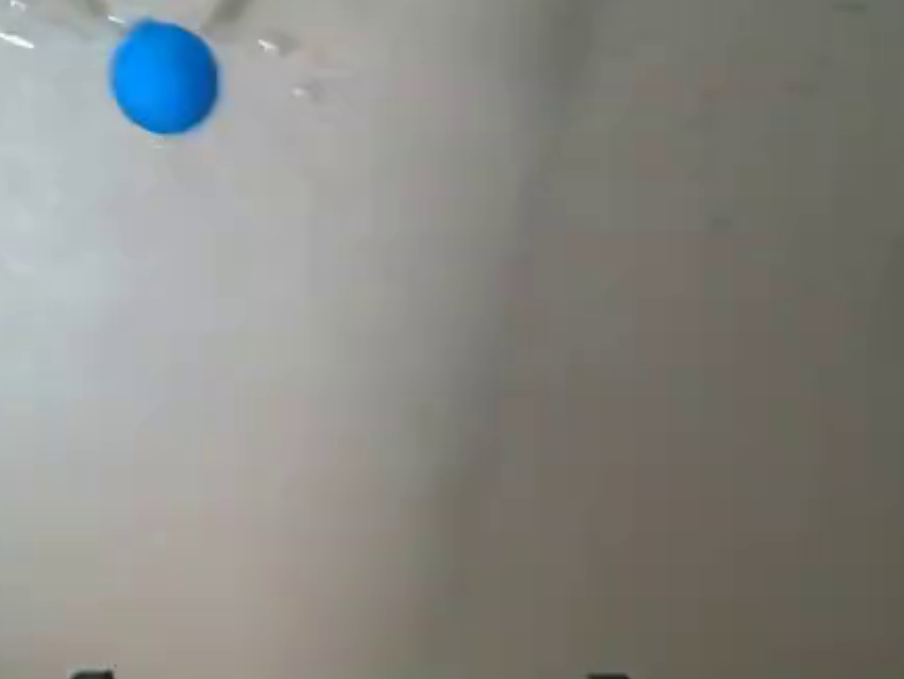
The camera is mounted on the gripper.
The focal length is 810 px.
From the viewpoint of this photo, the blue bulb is 0.251 m away.
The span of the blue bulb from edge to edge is 0.033 m.
